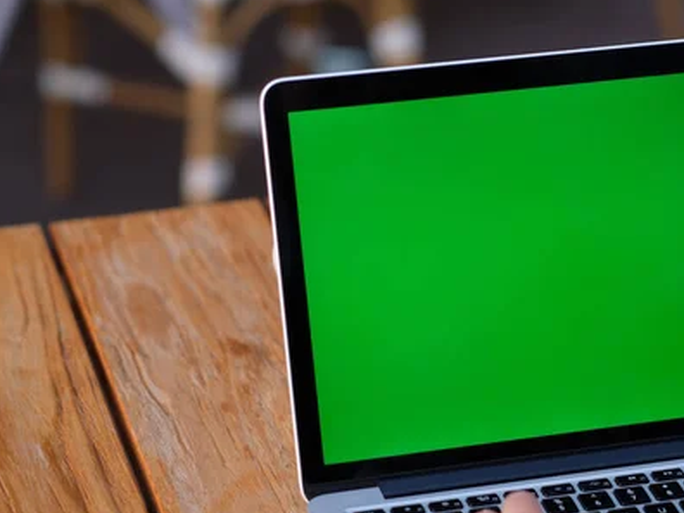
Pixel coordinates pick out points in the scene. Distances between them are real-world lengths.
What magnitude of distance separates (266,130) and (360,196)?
3.4 inches

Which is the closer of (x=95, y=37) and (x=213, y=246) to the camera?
(x=213, y=246)

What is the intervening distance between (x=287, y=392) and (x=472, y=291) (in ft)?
0.80

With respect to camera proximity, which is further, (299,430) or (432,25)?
(432,25)

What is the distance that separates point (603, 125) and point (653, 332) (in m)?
0.14

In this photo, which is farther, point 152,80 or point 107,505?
point 152,80

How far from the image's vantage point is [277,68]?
652 centimetres

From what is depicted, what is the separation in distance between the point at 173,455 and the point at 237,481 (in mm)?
63

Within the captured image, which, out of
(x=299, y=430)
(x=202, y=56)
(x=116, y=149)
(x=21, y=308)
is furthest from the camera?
(x=116, y=149)

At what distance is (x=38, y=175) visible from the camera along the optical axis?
5748mm

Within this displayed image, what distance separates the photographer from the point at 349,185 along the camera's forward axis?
5.75 feet

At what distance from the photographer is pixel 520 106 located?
70.6 inches

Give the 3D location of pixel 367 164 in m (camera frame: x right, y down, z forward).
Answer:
(0.02, -0.06, 1.75)

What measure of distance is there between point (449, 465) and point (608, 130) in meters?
0.25

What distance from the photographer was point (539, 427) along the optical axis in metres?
1.78

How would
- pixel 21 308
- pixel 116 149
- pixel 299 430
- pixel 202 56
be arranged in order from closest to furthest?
pixel 299 430 < pixel 21 308 < pixel 202 56 < pixel 116 149

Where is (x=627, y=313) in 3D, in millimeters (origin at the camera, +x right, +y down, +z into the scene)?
(189, 38, 1826)

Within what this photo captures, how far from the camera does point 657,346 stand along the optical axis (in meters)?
1.83

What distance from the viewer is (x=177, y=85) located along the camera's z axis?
6444 millimetres

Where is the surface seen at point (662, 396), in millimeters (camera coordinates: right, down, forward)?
(211, 92, 1817)

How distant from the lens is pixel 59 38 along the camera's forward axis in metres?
5.33

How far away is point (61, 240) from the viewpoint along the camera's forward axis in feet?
7.73

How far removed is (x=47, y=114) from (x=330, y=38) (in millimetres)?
926
